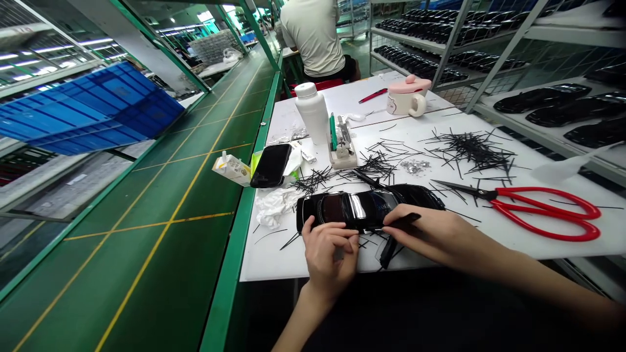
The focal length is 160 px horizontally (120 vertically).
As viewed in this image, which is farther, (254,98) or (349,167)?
(254,98)

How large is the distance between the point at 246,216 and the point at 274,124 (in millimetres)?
482

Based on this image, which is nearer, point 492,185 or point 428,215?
point 428,215

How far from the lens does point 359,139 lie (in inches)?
16.76

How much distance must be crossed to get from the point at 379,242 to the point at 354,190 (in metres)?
0.13

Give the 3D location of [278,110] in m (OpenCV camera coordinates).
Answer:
(-0.190, -0.403, 0.720)

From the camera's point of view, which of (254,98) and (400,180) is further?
(254,98)

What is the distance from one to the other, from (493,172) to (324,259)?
356mm

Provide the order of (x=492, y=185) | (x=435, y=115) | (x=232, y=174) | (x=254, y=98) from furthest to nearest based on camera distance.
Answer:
(x=254, y=98) > (x=435, y=115) > (x=232, y=174) > (x=492, y=185)

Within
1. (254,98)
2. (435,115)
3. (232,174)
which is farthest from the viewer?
(254,98)

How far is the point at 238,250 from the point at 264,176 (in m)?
0.23

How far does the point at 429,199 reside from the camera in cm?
25.1

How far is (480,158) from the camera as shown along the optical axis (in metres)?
0.31

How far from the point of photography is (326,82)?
1.52 metres

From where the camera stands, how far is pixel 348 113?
0.54 m

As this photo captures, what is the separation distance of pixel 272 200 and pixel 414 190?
270 mm

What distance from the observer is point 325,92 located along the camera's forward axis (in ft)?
2.26

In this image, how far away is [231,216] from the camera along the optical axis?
1.246 ft

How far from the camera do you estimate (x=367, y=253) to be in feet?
0.81

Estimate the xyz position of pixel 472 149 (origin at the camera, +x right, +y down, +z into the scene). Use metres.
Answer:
(0.323, -0.073, 0.327)

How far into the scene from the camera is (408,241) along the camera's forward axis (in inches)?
6.87

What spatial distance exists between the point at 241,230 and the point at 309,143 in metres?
0.35

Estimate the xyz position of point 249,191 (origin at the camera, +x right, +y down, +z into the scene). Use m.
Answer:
(-0.189, 0.055, 0.420)
